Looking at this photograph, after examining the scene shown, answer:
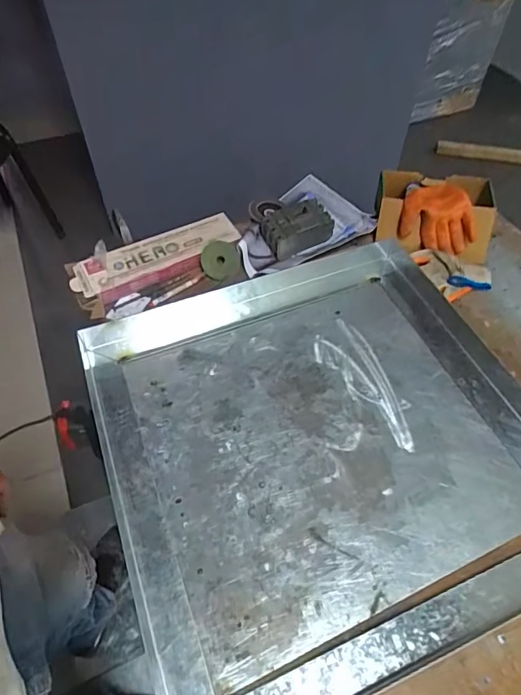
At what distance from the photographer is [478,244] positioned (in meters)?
0.956

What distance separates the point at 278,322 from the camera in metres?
0.849

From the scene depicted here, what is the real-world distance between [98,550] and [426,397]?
94.7 cm

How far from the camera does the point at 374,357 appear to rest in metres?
0.800

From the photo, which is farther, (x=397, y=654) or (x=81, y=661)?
(x=81, y=661)

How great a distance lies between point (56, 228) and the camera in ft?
6.621

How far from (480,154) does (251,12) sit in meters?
2.012

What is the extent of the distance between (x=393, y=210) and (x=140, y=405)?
642 millimetres

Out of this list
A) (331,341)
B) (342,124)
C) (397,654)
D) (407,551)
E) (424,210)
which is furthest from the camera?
(342,124)

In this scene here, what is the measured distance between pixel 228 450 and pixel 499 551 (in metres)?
0.393

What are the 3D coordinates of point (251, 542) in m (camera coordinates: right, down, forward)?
(-0.012, 0.264, 0.620)

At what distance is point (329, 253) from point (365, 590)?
596 mm

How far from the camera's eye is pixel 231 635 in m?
0.557

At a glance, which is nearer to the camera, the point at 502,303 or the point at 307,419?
the point at 307,419

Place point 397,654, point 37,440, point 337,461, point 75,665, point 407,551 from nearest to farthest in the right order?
1. point 397,654
2. point 407,551
3. point 337,461
4. point 75,665
5. point 37,440

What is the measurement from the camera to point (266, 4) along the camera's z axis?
0.804 metres

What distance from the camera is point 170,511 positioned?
644mm

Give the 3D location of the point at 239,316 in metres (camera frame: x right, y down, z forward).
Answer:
(-0.039, -0.060, 0.877)

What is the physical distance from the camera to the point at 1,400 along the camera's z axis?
6.735 ft

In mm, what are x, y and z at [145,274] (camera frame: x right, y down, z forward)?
(-225, -143, 902)

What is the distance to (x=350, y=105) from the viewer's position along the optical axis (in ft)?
5.208

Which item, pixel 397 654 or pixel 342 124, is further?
pixel 342 124

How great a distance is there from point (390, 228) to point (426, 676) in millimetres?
774
